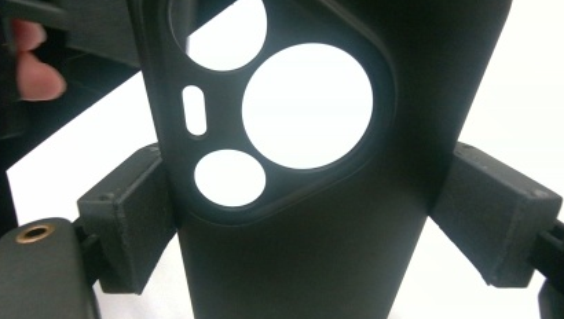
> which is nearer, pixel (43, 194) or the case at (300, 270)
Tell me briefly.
Of pixel (43, 194) and the case at (300, 270), the shallower in depth is the case at (300, 270).
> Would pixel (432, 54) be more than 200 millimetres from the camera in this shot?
nope
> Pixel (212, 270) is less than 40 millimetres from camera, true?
nope
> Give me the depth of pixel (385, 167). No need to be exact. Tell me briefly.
Pixel (385, 167) lies at roughly 79 millimetres from the camera.
